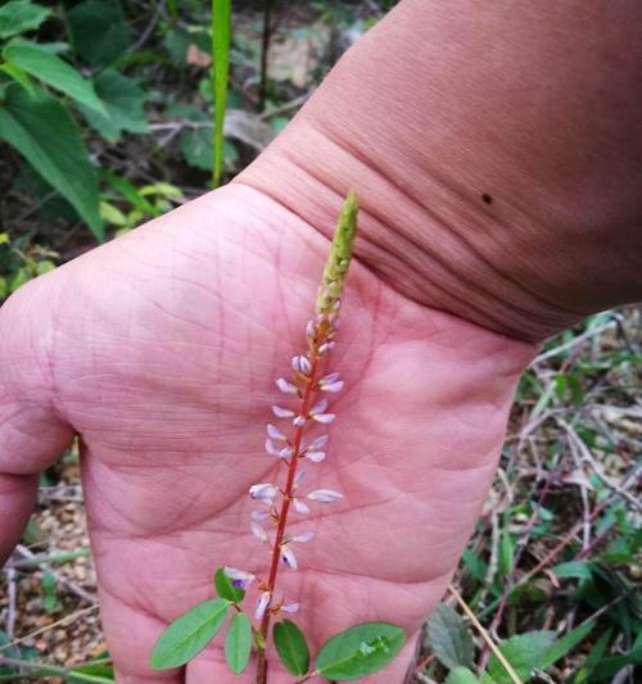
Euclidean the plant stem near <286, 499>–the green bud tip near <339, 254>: 6 cm
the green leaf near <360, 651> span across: 1 cm
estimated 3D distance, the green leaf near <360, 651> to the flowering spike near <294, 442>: 5 cm
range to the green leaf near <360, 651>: 28 cm
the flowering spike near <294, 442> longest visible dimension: 11 cm
